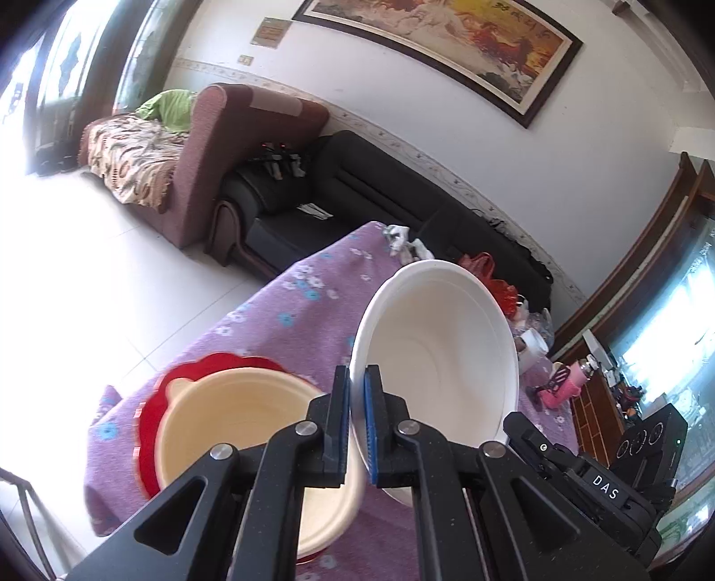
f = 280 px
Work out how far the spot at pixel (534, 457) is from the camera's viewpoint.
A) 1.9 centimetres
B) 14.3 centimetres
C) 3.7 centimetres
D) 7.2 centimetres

B

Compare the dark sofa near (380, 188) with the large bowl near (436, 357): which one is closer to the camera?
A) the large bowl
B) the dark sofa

A

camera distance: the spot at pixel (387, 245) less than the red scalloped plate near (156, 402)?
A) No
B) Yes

A

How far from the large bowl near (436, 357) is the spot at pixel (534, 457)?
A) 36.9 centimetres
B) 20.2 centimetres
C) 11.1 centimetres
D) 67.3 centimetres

C

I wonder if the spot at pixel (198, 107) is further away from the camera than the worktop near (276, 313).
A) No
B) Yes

B

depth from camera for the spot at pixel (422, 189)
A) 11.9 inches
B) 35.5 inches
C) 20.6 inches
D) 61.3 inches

D

